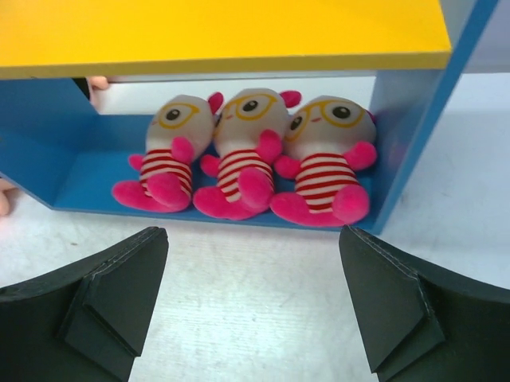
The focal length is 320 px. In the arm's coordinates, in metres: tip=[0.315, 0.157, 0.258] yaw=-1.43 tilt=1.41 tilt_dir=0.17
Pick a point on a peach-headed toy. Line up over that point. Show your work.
Peach-headed toy: at (330, 137)
Where the gripper would land: (288, 316)
Gap right in the image: about 0.069 m
Gap up in the image: about 0.193 m
Image right, in the arm's axes = (cos(yaw), sin(yaw)) = (cos(-1.43), sin(-1.43)) = (0.140, -0.990)
Image up, in the arm's axes = (-sin(yaw), cos(yaw)) = (0.990, 0.140)
Move = gap right * image right + gap up * image up = 0.069 * (0.140, -0.990) + 0.193 * (0.990, 0.140) = (0.201, -0.041) m
New position = tip + move = (0.315, 0.157) + (0.201, -0.041) = (0.516, 0.116) m
Distance to move = sqrt(0.201^2 + (-0.041)^2) = 0.205 m
Lined up before the move (within 0.02 m)? 0.205 >= 0.02, so no
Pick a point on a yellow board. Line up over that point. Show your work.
Yellow board: at (50, 37)
Where the gripper would land: (288, 316)
Gap right in the image: about -0.161 m
Gap up in the image: about 0.173 m
Image right, in the arm's axes = (cos(yaw), sin(yaw)) = (cos(-1.43), sin(-1.43)) = (0.140, -0.990)
Image up, in the arm's axes = (-sin(yaw), cos(yaw)) = (0.990, 0.140)
Move = gap right * image right + gap up * image up = -0.161 * (0.140, -0.990) + 0.173 * (0.990, 0.140) = (0.149, 0.184) m
New position = tip + move = (0.315, 0.157) + (0.149, 0.184) = (0.464, 0.341) m
Distance to move = sqrt(0.149^2 + 0.184^2) = 0.237 m
Lined up before the move (within 0.02 m)? 0.237 >= 0.02, so no
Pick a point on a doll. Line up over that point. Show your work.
Doll: at (252, 123)
Where the gripper would land: (288, 316)
Gap right in the image: about -0.027 m
Gap up in the image: about 0.220 m
Image right, in the arm's axes = (cos(yaw), sin(yaw)) = (cos(-1.43), sin(-1.43)) = (0.140, -0.990)
Image up, in the arm's axes = (-sin(yaw), cos(yaw)) = (0.990, 0.140)
Move = gap right * image right + gap up * image up = -0.027 * (0.140, -0.990) + 0.220 * (0.990, 0.140) = (0.214, 0.058) m
New position = tip + move = (0.315, 0.157) + (0.214, 0.058) = (0.529, 0.215) m
Distance to move = sqrt(0.214^2 + 0.058^2) = 0.222 m
Lined up before the move (within 0.02 m)? 0.222 >= 0.02, so no
